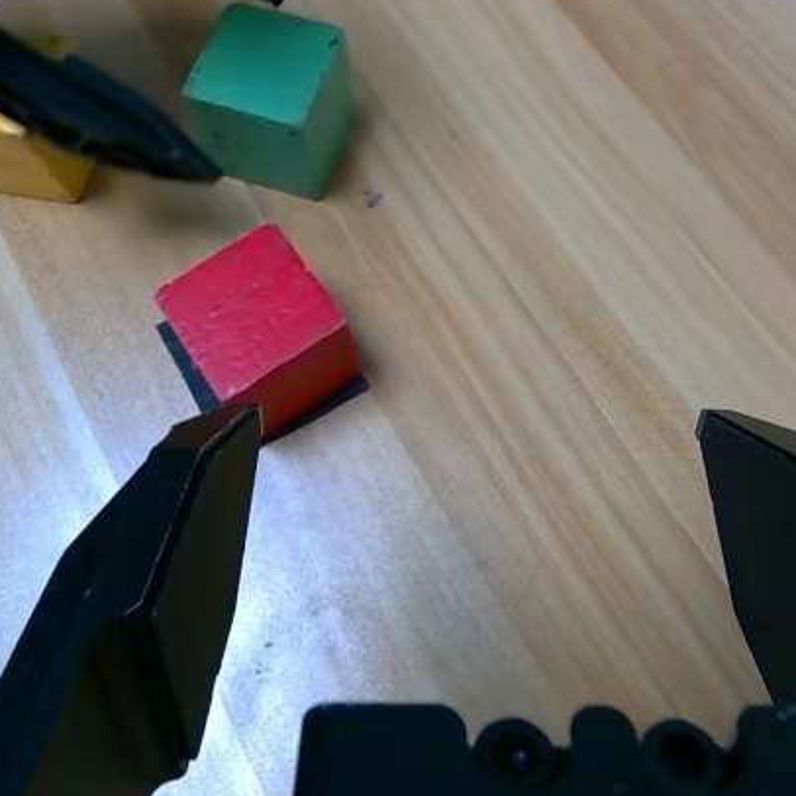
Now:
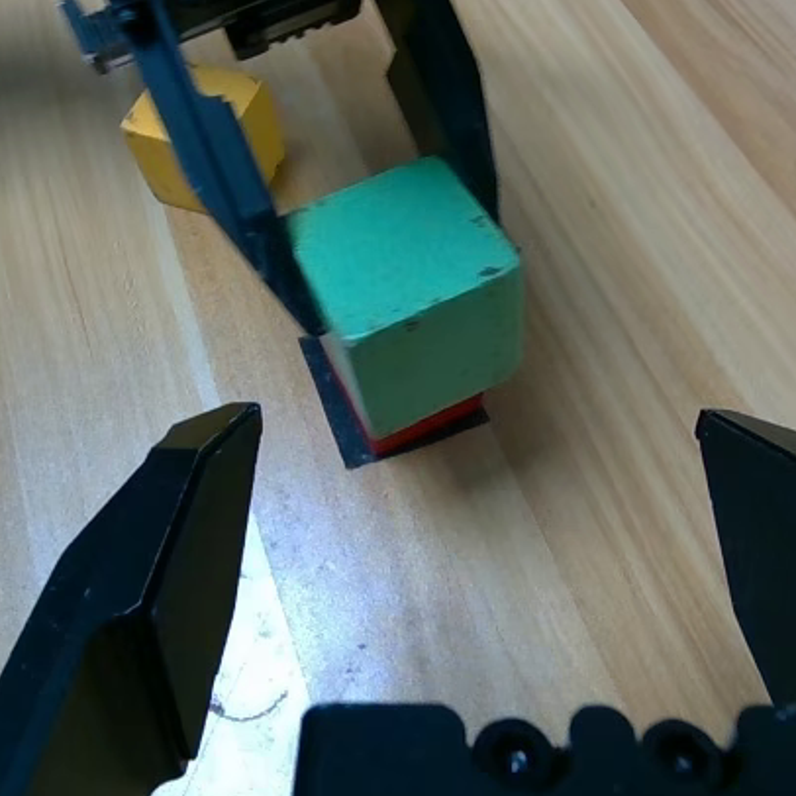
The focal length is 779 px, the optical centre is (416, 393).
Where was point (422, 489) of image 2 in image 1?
[309, 471]
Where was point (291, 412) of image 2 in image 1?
[159, 408]
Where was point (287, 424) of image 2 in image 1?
[157, 421]
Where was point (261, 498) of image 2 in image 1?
hidden
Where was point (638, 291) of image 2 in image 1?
[509, 225]
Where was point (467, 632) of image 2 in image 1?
[373, 613]
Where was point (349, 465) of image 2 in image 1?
hidden
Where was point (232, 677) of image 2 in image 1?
hidden
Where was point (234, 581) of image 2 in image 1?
on the gripper
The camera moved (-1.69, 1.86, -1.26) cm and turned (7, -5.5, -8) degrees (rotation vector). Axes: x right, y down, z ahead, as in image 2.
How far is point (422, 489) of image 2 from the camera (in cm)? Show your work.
Same point in image 1: (309, 471)
Lens distortion: small
Corrected for the turn = (309, 471) rotated by (-7, 5.5, 8) degrees = (366, 557)
Shift in y = 557 - 489 = 68 px
Pixels from centre = 557 - 393 = 164 px
Depth = (focal length * move down - pixels from centre * move ahead) / shift = (779 * 1.86 - 164 * (-1.26)) / 68 = (1448.94 - (-206.64)) / 68 = 1655.58 / 68 = 24.3 cm
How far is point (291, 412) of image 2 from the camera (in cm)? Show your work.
Same point in image 1: (159, 408)
Lens distortion: small
Corrected for the turn = (159, 408) rotated by (-7, 5.5, 8) degrees = (232, 472)
Shift in y = 472 - 412 = 60 px
Pixels from centre = 472 - 393 = 79 px
Depth = (focal length * move down - pixels from centre * move ahead) / shift = (779 * 1.86 - 79 * (-1.26)) / 60 = (1448.94 - (-99.54)) / 60 = 1548.48 / 60 = 25.8 cm
